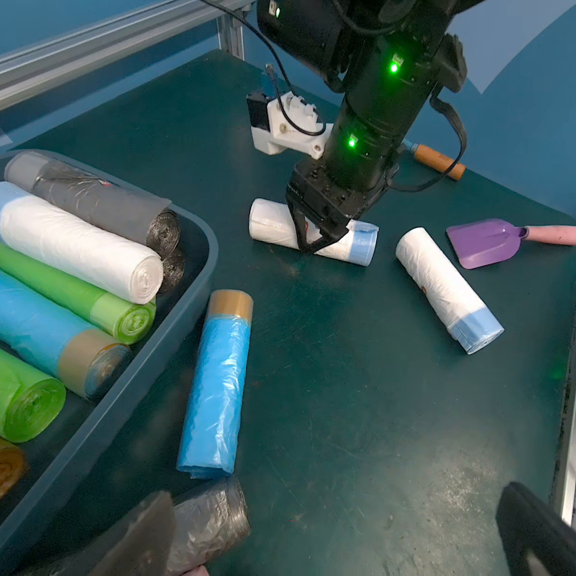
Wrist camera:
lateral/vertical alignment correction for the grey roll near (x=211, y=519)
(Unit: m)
The offset is 0.079m left and 0.121m down.
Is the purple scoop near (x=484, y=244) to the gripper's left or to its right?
Looks like right.
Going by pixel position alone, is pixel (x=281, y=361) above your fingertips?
Yes.
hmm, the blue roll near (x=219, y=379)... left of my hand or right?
Left, as far as I can tell.
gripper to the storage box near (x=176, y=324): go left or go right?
Left, no doubt.
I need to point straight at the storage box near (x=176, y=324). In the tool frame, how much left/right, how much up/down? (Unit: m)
Go 0.120m left and 0.033m down.
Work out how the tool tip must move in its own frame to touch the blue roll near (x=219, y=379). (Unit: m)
The gripper should go 0.090m left, 0.075m down and 0.145m forward.
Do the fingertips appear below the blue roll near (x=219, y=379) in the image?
Yes.
